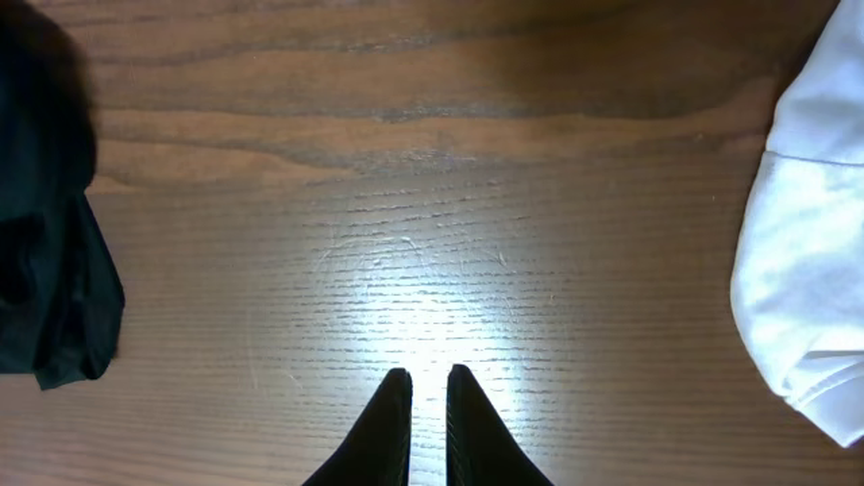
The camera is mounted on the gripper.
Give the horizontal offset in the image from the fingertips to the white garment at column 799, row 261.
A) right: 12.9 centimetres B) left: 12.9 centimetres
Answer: A
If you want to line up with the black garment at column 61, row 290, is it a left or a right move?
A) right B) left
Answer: B
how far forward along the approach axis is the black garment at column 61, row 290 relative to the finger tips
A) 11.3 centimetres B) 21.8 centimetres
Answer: A
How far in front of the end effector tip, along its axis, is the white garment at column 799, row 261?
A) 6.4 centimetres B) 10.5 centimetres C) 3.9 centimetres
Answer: A
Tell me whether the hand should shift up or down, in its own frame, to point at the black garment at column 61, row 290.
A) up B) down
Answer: B
